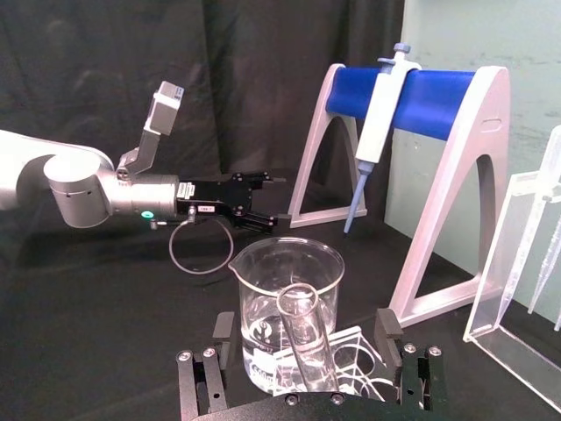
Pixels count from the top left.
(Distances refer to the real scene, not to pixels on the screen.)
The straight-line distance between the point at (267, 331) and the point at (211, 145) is 65.6 cm.
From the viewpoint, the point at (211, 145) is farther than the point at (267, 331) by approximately 58.1 cm.
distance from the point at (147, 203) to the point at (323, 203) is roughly 39.6 cm
